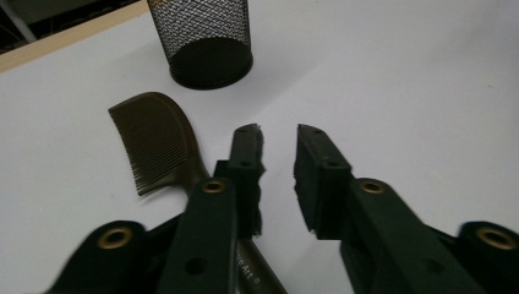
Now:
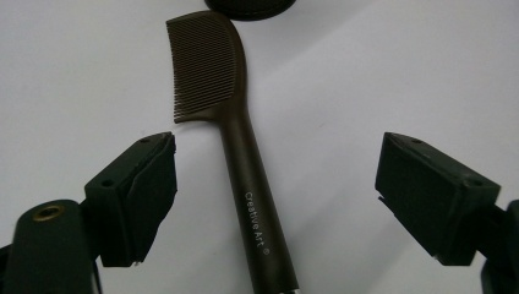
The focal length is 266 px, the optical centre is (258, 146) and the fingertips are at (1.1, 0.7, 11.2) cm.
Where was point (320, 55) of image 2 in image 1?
[272, 114]
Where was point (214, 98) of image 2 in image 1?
[171, 164]
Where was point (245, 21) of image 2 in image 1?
[206, 90]
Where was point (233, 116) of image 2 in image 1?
[193, 173]
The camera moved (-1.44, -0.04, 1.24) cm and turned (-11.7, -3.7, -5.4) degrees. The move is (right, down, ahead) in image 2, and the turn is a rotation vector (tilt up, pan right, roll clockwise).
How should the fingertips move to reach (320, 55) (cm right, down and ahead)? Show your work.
Match in image 1: (272, 114)
Lens distortion: small
With the camera's turn undone = (272, 114) rotated by (11.7, 3.7, 5.4) degrees = (296, 59)
Disparity in x = 296 - 320 = -24 px
Pixels from centre = 296 - 258 = 38 px
Depth = (focal length * move right - pixels from centre * move ahead) / disparity = (266 * (-1.44) - 38 * 1.24) / (-24) = (-383.04 - 47.12) / (-24) = -430.16 / (-24) = 17.9 cm
Right of the camera = (x - centre x) * depth / focal length = (320 - 258) * 17.9 / 266 = 4.2 cm
Down from the camera = (y - centre y) * depth / focal length = (55 - 146) * 17.9 / 266 = -6.1 cm
Offset = (right, down, depth) - fingertips = (4.2, -6.1, 17.9) - (1.1, 0.7, 11.2) = (3.1, -6.8, 6.7) cm
Between the fingers? no
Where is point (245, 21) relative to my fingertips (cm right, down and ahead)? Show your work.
Match in image 1: (206, 90)
Lens distortion: small
With the camera's turn undone = (206, 90) rotated by (11.7, 3.7, 5.4) degrees = (229, 27)
Disparity in x = 229 - 245 = -16 px
Pixels from centre = 229 - 258 = -29 px
Depth = (focal length * move right - pixels from centre * move ahead) / disparity = (266 * (-1.44) - (-29) * 1.24) / (-16) = (-383.04 - (-35.96)) / (-16) = -347.08 / (-16) = 21.7 cm
Right of the camera = (x - centre x) * depth / focal length = (245 - 258) * 21.7 / 266 = -1.1 cm
Down from the camera = (y - centre y) * depth / focal length = (21 - 146) * 21.7 / 266 = -10.2 cm
Offset = (right, down, depth) - fingertips = (-1.1, -10.2, 21.7) - (1.1, 0.7, 11.2) = (-2.2, -10.9, 10.5) cm
Between the fingers? no
